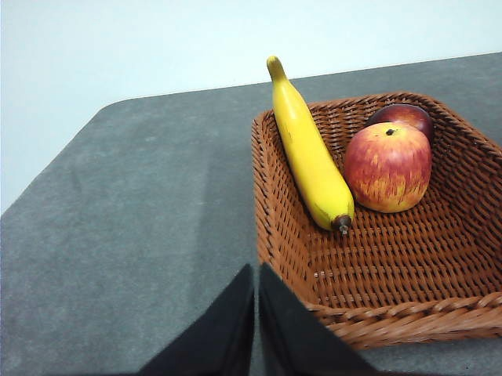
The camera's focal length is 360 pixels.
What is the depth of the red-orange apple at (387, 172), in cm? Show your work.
True span ≈ 7.6 cm
Edge pixels: (387, 122), (387, 212)
Span in pixels = 212 - 122 = 90 px
Depth = focal length · true span / span in pixels = 360 · 7.6 / 90 = 30.4 cm
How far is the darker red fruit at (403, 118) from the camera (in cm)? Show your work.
True span ≈ 5.2 cm
Edge pixels: (376, 112), (432, 126)
Span in pixels = √((432 - 376)² + (126 - 112)²) = 58 px
Depth = focal length · true span / span in pixels = 360 · 5.2 / 58 = 32.3 cm
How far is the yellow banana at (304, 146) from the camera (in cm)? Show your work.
True span ≈ 3.8 cm
Edge pixels: (286, 156), (322, 138)
Span in pixels = √((322 - 286)² + (156 - 138)²) = 40 px
Depth = focal length · true span / span in pixels = 360 · 3.8 / 40 = 34.2 cm
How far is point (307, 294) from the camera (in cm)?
23.6
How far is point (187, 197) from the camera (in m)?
0.386
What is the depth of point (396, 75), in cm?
65.3
